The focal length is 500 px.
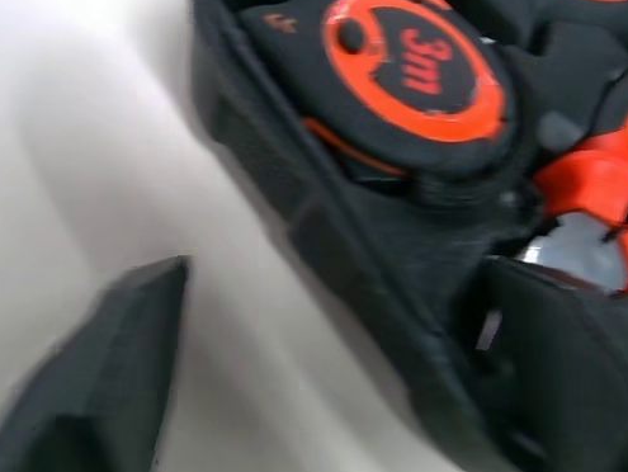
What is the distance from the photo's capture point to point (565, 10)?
142 millimetres

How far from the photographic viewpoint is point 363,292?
0.099 metres

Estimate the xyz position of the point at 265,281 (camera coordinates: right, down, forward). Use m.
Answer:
(-0.010, 0.010, 0.108)

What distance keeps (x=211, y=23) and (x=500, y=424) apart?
3.64 inches

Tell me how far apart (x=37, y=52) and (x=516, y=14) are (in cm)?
12.1

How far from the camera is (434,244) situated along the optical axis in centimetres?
10.2

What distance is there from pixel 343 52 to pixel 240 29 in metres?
0.023

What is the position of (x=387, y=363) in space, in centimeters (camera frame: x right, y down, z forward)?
(1.6, 2.7, 10.7)

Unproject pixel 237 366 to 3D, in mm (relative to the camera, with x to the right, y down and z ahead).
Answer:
(-15, 26, 99)

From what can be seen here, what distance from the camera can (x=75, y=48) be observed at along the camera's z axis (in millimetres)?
114

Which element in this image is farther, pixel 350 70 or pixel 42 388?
pixel 350 70

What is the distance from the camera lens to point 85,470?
64 millimetres

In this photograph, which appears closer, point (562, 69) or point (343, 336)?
point (343, 336)

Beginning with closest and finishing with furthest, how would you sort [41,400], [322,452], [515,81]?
[41,400]
[322,452]
[515,81]

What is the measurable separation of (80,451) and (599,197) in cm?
11.6

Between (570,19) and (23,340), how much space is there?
15.6 centimetres

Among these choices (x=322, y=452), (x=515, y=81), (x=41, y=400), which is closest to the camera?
(x=41, y=400)

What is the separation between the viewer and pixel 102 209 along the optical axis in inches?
4.03

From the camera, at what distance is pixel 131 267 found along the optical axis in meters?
0.100

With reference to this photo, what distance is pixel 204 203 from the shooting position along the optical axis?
0.362 ft

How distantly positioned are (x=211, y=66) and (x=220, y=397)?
0.209 feet

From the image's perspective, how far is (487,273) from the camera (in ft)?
0.345
